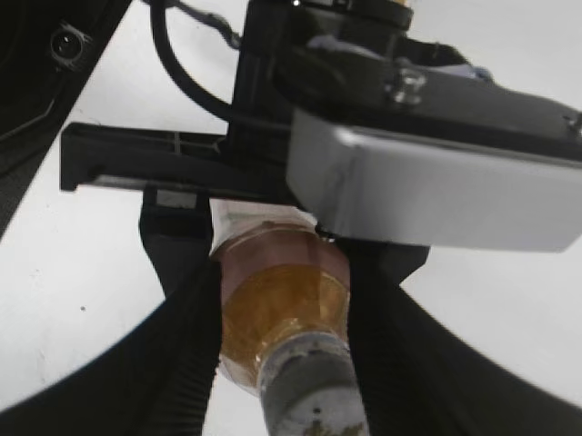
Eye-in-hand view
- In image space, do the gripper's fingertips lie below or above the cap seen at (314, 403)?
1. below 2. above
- 2
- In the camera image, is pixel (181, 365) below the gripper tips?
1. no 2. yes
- 2
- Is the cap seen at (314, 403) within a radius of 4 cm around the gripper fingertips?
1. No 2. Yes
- 2
